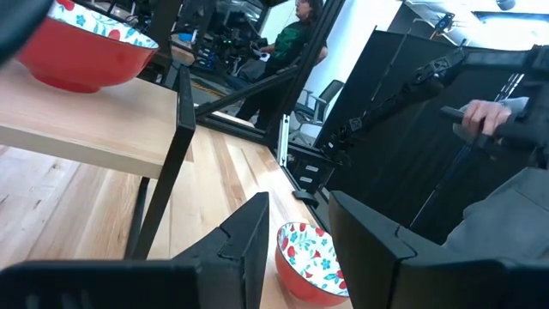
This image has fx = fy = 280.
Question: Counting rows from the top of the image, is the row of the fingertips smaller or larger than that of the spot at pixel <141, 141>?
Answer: larger

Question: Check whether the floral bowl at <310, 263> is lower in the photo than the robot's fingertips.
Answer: yes

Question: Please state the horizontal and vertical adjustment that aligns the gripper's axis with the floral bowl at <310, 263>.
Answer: 3.7cm to the right / 21.2cm down

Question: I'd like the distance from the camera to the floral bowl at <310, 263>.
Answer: 38.2cm

